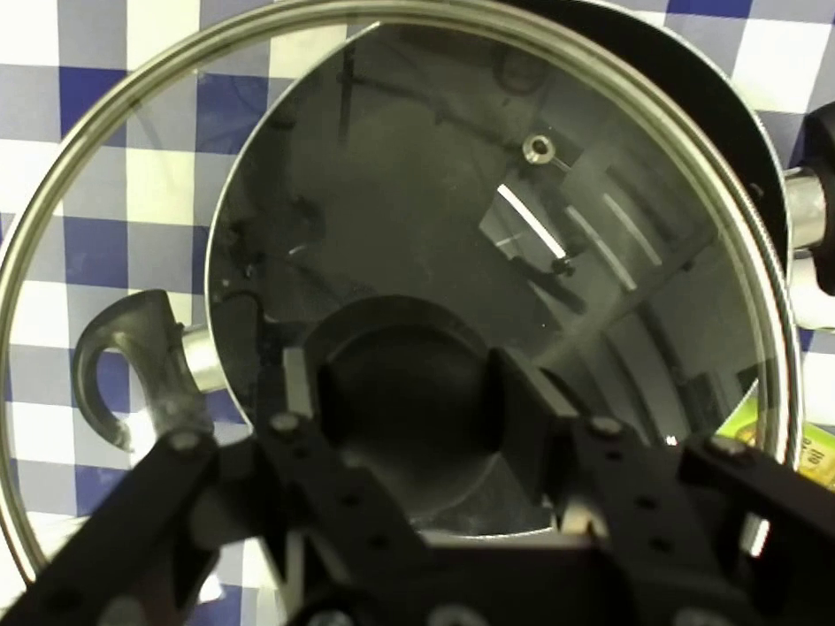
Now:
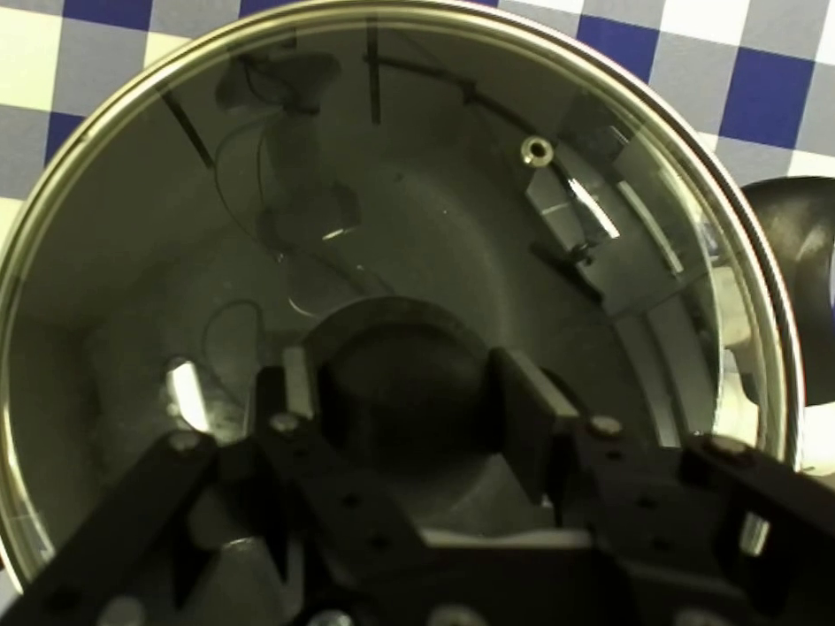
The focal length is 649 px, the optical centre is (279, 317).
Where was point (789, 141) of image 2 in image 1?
out of view
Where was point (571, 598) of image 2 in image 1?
on the gripper
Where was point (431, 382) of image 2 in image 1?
moved
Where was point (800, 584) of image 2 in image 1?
on the gripper
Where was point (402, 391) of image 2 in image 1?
moved
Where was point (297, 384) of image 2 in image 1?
on the gripper
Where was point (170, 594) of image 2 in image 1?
on the gripper
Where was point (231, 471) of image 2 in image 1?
on the gripper
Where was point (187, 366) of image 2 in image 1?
hidden
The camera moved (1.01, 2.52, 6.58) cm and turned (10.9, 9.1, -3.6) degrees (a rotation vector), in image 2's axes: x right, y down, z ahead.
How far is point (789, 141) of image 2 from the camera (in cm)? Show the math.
In image 1: out of view, so can't triangulate
Estimated depth ~ 32.6 cm
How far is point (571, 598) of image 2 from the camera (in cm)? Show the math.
In image 1: it moves with the camera, so can't triangulate
Estimated depth ~ 8.7 cm
